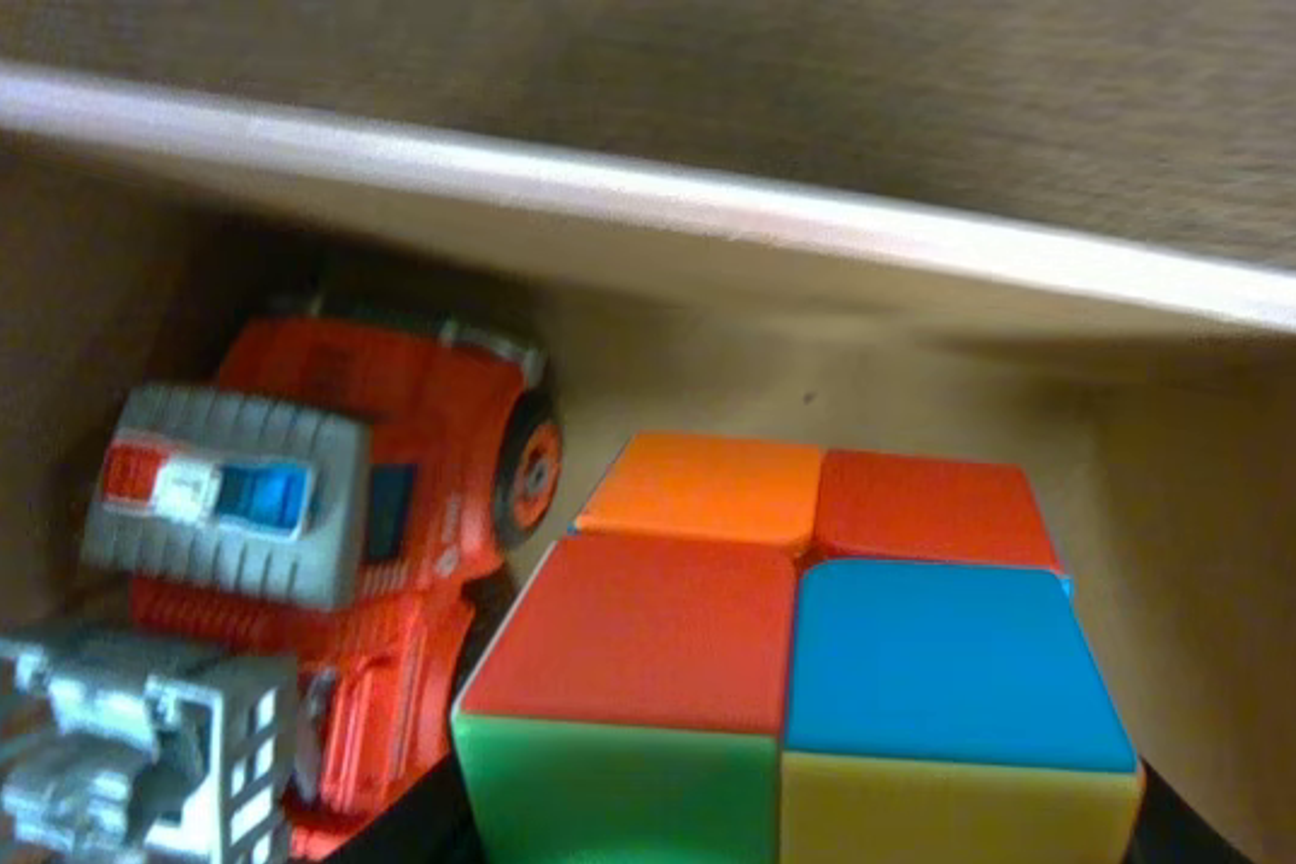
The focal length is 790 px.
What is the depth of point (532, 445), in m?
0.159
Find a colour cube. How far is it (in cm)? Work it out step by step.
Location: (785, 686)
Opposite edges: (488, 651), (1089, 651)
Apparent size = 1089 - 488 = 601 px
Real size ≈ 5.2 cm
Depth = focal length · real size / apparent size = 790 · 5.2 / 601 = 6.8 cm
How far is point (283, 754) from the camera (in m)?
0.118
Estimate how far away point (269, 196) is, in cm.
11.7
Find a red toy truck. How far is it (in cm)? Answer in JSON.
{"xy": [322, 491], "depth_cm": 11.7}
